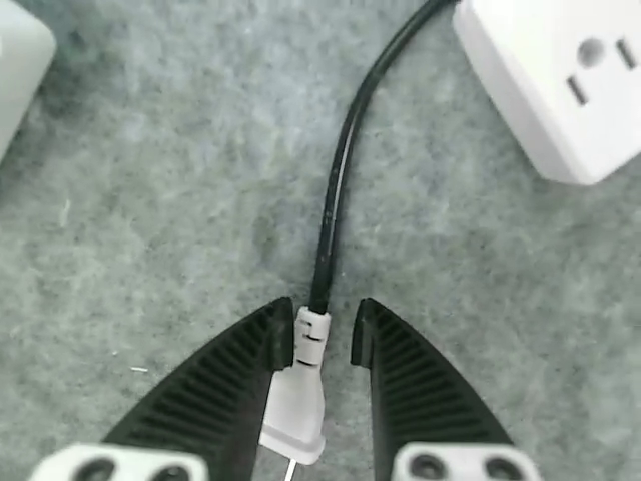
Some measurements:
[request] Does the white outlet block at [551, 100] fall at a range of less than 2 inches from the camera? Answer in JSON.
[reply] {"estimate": false}
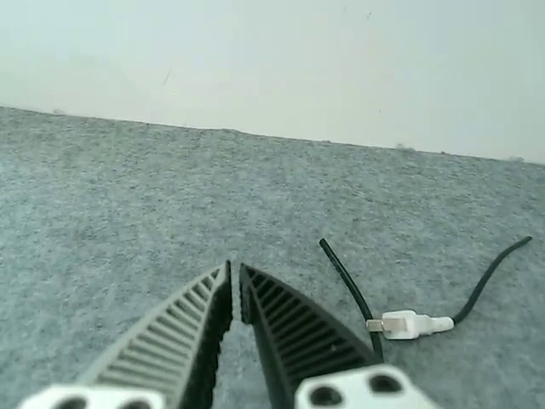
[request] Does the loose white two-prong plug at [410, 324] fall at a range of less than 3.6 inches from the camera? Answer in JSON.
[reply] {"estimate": false}
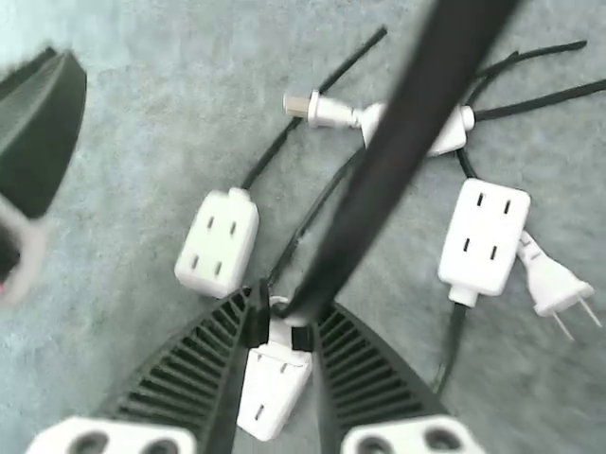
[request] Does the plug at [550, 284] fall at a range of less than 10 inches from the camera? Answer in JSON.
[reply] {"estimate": true}
